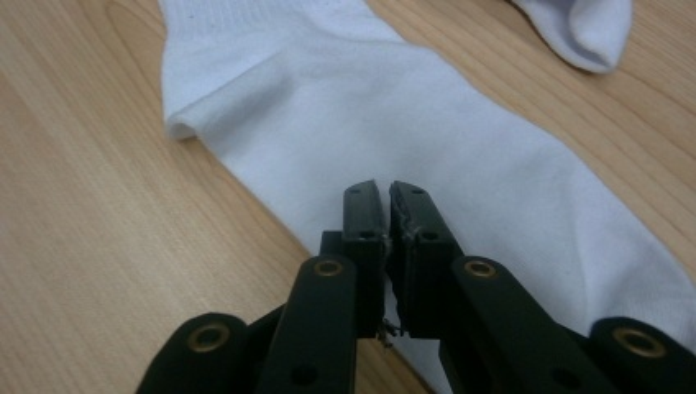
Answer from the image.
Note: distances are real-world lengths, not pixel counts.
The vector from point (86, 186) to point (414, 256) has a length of 112 mm.
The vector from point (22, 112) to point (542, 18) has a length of 194 mm.
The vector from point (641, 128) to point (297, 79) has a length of 123 mm.
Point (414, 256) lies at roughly 75 mm from the camera.
